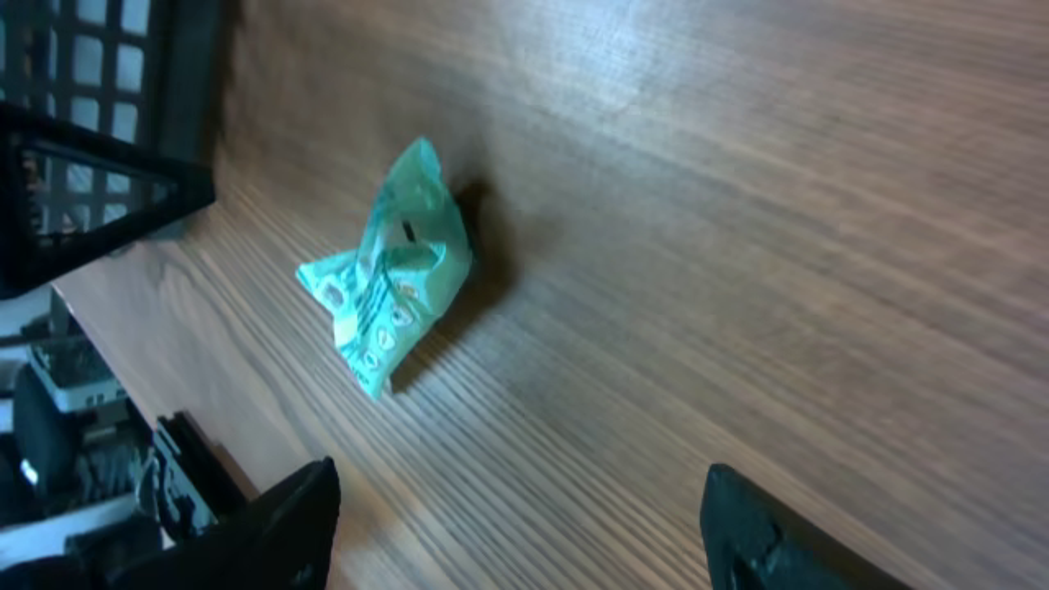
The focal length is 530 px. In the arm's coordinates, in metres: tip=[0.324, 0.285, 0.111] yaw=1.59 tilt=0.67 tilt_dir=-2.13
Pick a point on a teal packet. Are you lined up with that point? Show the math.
Teal packet: at (387, 284)
Going straight down, the gripper lands at: (703, 365)
Offset right in the image ≈ -0.122 m
Offset up in the image ≈ 0.027 m
Image right, in the arm's axes = (cos(yaw), sin(yaw)) = (cos(1.59), sin(1.59)) = (-0.019, 1.000)
Image up, in the arm's axes = (-sin(yaw), cos(yaw)) = (-1.000, -0.019)
Move = offset right × image right + offset up × image up = -0.122 × (-0.019, 1.000) + 0.027 × (-1.000, -0.019) = (-0.025, -0.123) m
New position = tip + move = (0.324, 0.285) + (-0.025, -0.123) = (0.299, 0.162) m
Distance to move = √((-0.025)² + (-0.123)²) = 0.126 m
Lined up (within 0.02 m)? 0.126 ≥ 0.02, so no
